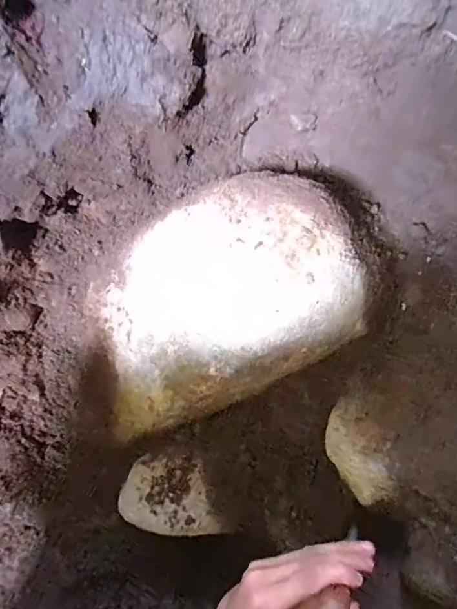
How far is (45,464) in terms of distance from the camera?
0.54 m

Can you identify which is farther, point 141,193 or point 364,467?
point 141,193

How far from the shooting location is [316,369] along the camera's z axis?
537 millimetres

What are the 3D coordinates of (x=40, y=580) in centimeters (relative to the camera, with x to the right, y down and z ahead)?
(-22.2, 32.5, 52.4)

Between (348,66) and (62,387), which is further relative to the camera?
(62,387)

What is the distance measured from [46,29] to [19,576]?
0.58m

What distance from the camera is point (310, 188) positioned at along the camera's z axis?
1.425 feet

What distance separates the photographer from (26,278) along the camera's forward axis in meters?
0.56

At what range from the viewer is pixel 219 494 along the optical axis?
1.670 feet

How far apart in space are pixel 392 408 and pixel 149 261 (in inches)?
11.68

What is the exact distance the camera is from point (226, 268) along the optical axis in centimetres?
41.9

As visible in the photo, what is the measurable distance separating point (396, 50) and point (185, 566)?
0.62 m

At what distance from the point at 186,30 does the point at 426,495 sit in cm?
47.9

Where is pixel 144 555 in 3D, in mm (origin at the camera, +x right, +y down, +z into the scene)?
(-106, 318, 563)

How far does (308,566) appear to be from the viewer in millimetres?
344

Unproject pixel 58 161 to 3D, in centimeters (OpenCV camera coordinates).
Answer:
(-17.6, -14.8, 46.1)

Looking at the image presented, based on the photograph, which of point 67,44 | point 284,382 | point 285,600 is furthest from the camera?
point 284,382

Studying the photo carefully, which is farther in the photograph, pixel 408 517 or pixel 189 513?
pixel 189 513

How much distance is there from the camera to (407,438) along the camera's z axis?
1.382ft

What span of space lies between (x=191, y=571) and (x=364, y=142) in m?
0.55

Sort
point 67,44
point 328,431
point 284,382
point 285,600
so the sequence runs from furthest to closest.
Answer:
point 284,382 → point 328,431 → point 67,44 → point 285,600

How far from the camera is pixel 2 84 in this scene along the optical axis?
403mm

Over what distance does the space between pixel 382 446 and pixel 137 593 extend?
0.36m
